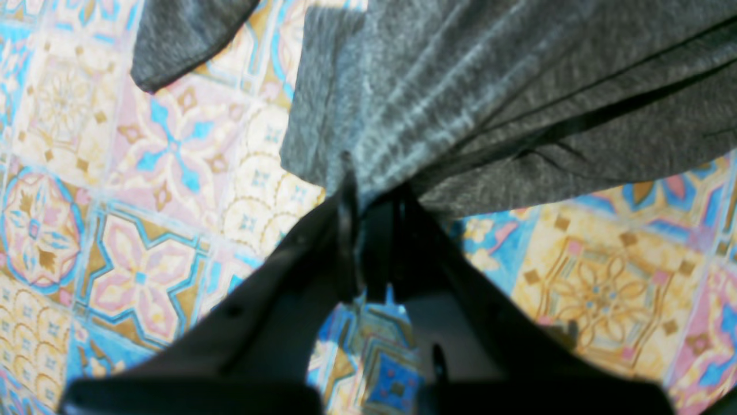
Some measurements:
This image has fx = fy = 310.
### If you measured straight from pixel (53, 53) to pixel (601, 338) with a ruler, what would you get?
I'd say 39.0 centimeters.

### Estimate the distance that separates pixel (561, 331) and pixel (683, 83).
Roughly 14.0 centimeters.

### Depth of pixel (174, 150) from the viewer?
Its depth is about 19.8 centimeters.

### How far does the camera sit from pixel (53, 53)?
Its depth is about 20.5 centimeters.

### what depth is pixel (601, 338) at
Depth: 17.6 centimeters.

### camera to pixel (561, 331) distance pls
17.9 centimeters, roughly.

